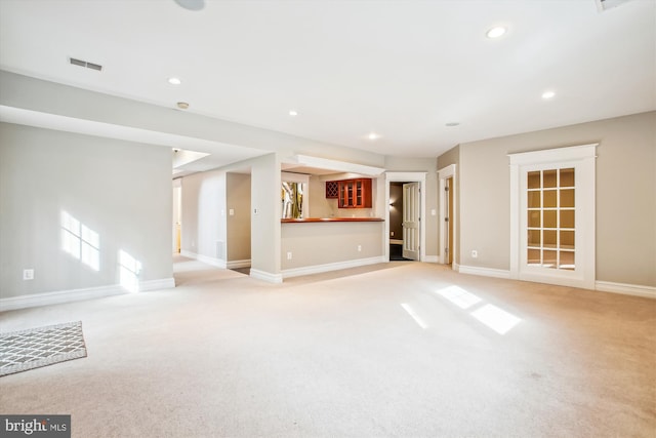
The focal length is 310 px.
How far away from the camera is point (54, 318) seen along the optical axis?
326cm

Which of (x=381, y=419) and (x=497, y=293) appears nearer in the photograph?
(x=381, y=419)

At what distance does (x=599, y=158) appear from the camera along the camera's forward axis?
4469 millimetres

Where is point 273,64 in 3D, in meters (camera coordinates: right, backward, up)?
(-0.50, -2.82, 1.41)

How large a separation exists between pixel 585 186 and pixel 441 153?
273cm

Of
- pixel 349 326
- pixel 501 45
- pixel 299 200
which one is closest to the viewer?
pixel 501 45

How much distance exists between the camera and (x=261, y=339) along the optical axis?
274cm

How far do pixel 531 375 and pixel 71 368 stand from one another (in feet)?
10.6

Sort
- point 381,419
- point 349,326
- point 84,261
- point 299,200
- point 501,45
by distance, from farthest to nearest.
point 299,200
point 84,261
point 349,326
point 501,45
point 381,419

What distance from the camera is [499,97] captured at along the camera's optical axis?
3639mm

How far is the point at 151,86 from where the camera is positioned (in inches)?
130

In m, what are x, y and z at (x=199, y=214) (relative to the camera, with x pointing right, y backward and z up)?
(-3.10, -7.48, 0.10)

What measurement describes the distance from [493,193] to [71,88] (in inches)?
242

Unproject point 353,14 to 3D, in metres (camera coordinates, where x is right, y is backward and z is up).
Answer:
(0.17, -2.13, 1.40)

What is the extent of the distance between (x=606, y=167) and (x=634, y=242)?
109cm

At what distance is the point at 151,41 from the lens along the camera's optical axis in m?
2.46

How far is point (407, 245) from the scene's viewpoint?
798 cm

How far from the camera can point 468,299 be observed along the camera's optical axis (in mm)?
4059

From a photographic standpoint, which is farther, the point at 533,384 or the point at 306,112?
the point at 306,112

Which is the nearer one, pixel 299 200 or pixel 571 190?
pixel 571 190

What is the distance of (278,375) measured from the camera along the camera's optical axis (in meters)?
2.12

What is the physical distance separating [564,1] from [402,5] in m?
1.04

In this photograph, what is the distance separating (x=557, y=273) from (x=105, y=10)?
6.25m
